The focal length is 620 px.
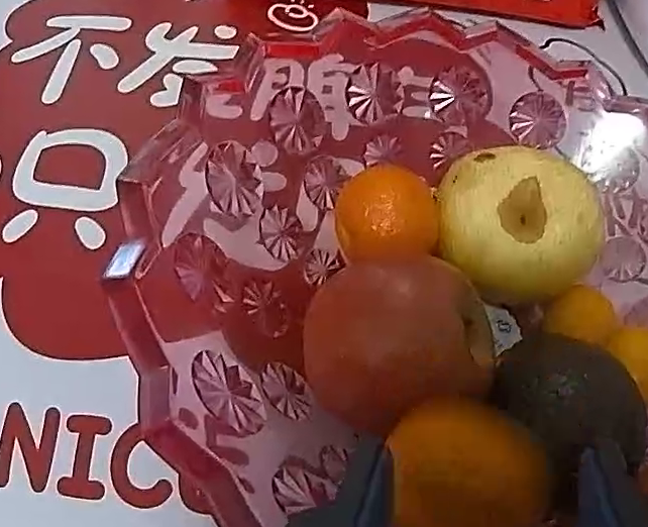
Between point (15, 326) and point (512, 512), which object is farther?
point (15, 326)

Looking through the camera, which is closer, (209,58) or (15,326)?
(15,326)

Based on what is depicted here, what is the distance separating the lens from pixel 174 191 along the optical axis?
19.9 cm

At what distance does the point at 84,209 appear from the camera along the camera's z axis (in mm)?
264

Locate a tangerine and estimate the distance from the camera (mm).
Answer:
[387,215], 231 mm

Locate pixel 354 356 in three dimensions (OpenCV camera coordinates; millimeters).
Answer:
(9, 29, 190)

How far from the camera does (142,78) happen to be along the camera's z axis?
0.32 meters

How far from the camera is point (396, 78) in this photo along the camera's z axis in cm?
27.6

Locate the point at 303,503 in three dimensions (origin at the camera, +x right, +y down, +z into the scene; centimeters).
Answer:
(-0.8, 6.4, 16.1)

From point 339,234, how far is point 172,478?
113mm

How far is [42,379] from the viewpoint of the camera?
0.716ft

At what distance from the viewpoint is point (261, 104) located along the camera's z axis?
0.787 ft

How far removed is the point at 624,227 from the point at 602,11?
297mm

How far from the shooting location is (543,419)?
17.9 cm

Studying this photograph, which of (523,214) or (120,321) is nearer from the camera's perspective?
(120,321)

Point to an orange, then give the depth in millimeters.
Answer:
[467,478], 150 millimeters

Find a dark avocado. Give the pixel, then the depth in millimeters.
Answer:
[573, 387], 182 millimeters

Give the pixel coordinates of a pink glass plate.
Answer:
[149, 266]

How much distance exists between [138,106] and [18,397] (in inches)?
6.22

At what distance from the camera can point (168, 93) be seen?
31.4 centimetres

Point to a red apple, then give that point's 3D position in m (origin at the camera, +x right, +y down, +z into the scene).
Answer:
(392, 346), at (0.020, 0.025, 0.187)

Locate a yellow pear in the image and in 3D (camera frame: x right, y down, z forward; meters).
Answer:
[523,225], at (0.077, -0.015, 0.233)

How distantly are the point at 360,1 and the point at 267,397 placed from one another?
0.30m
